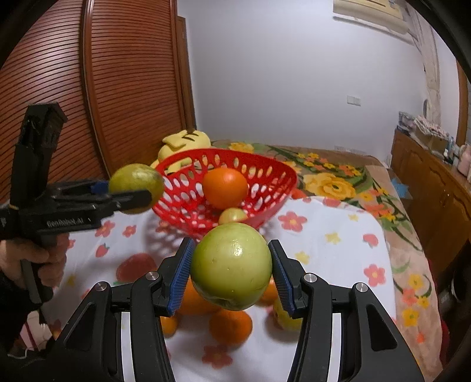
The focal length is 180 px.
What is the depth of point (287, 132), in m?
1.971
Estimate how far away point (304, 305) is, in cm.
6.2
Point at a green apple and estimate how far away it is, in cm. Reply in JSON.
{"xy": [230, 266], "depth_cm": 8.5}
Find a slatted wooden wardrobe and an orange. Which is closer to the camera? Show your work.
Slatted wooden wardrobe: pixel (118, 88), depth ≈ 68.1 cm
Orange: pixel (225, 188), depth ≈ 31.3 cm
Comparison: 31.3 < 68.1
Closer: orange
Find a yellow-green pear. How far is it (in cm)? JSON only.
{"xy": [134, 178], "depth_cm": 17.6}
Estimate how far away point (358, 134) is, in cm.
160.7
